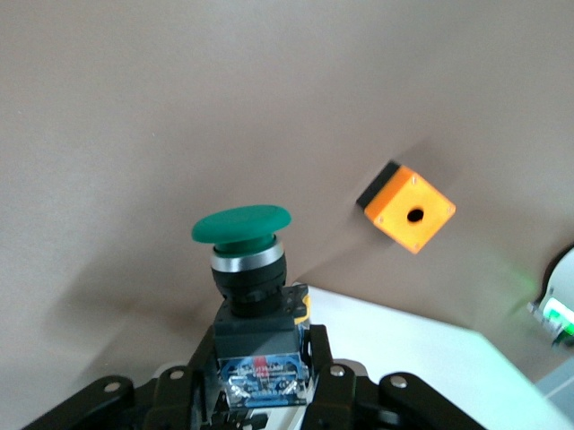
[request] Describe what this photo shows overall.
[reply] A black gripper holds a push button with a wide green cap, a metal ring and a clear lower section, above a plain greyish-beige surface. A box in orange and black with a round hole lies further off, and a bright white panel is behind the gripper. Part of a device with a glowing green light shows at the right edge.
[request] Camera distance of pixel <296, 211>, in cm?
[reply] About 44.4 cm
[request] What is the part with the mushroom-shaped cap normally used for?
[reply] Pressing to operate a machine
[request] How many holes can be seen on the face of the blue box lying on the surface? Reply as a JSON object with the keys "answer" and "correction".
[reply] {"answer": "one large round hole", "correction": "The box is orange and black, not blue."}
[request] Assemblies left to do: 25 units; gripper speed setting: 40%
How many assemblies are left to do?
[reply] 25 units
[request] What is the depth value of the button at <243, 226>, in cm?
[reply] About 12.3 cm
